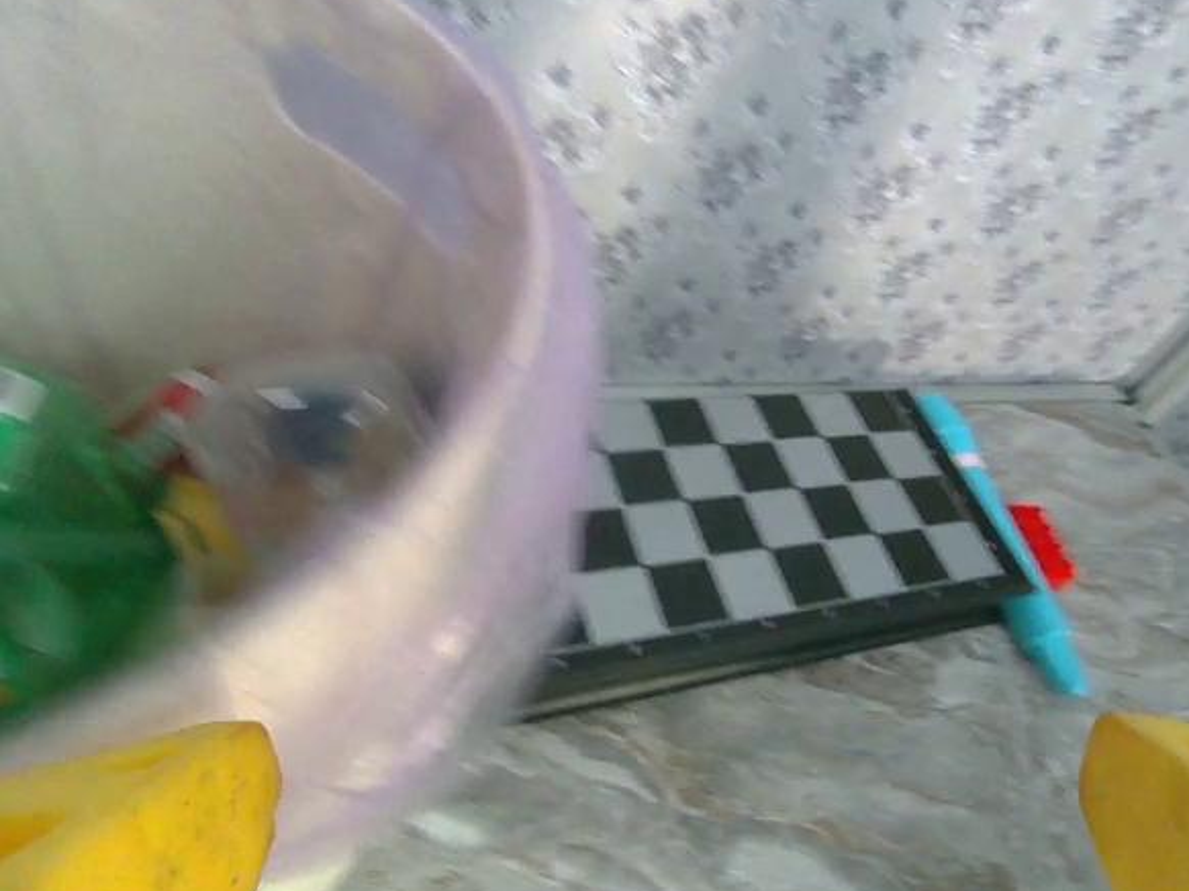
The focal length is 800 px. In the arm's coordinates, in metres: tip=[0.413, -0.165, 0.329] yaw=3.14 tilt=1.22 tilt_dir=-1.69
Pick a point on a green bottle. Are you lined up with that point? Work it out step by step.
Green bottle: pixel (60, 567)
Where the gripper would land if lowered straight down: below the image
Error right in the image ~ -0.132 m
Error up in the image ~ 0.086 m
Image right, in the arm's axes = (cos(yaw), sin(yaw)) = (cos(3.14), sin(3.14)) = (-1.000, 0.002)
Image up, in the arm's axes = (-sin(yaw), cos(yaw)) = (-0.002, -1.000)
Move = error right * image right + error up * image up = -0.132 * (-1.000, 0.002) + 0.086 * (-0.002, -1.000) = (0.132, -0.086) m
Target = tip + move = (0.413, -0.165) + (0.132, -0.086) = (0.545, -0.251) m
Length of the move = sqrt(0.132**2 + (-0.086)**2) = 0.158 m
Lined up (within 0.02 m)? 0.158 >= 0.02, so no
